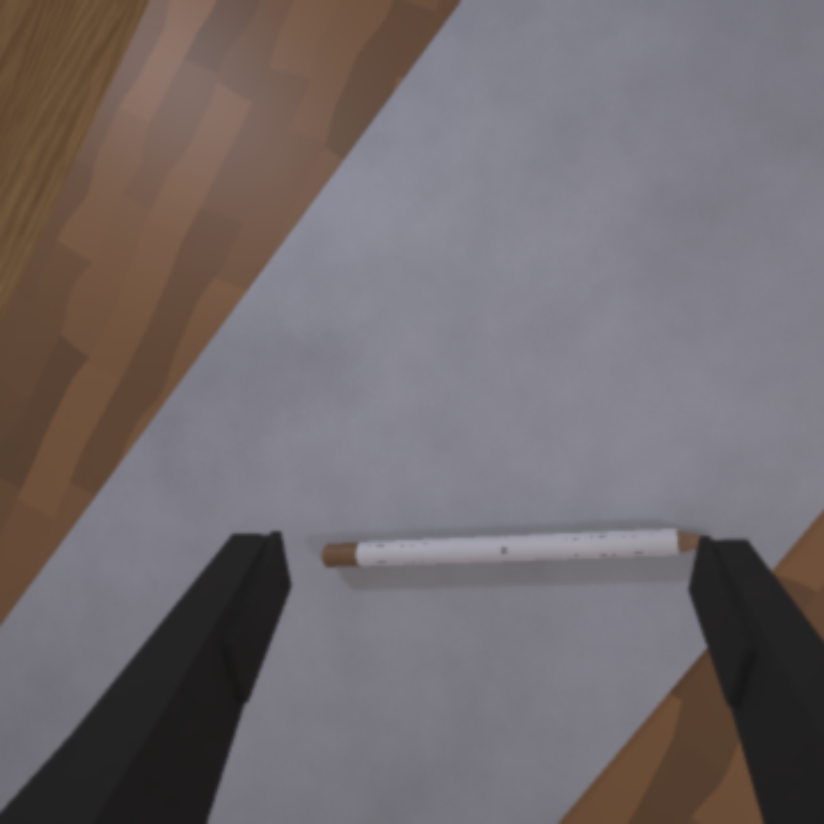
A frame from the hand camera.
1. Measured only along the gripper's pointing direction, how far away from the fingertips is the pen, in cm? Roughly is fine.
Measured along the approach axis, the fingertips are short of the pen by 8 centimeters.
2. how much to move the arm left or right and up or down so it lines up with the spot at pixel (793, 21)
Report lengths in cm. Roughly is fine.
In the plane normal to the approach direction, the tool must move to align with the spot at pixel (793, 21) by 11 centimeters to the right and 10 centimeters up.
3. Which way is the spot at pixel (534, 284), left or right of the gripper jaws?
Aligning the TCP with the spot at pixel (534, 284) requires a shift to the right.
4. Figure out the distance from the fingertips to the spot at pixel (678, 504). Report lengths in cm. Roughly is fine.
The distance from the fingertips to the spot at pixel (678, 504) is 12 centimeters.
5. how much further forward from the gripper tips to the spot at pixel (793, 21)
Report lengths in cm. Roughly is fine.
For the fingertips to be even with the spot at pixel (793, 21), the arm must advance 17 centimeters.
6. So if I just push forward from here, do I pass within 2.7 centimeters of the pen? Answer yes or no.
No
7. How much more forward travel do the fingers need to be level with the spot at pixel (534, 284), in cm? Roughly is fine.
To be level with the spot at pixel (534, 284), the gripper must still advance 14 centimeters.
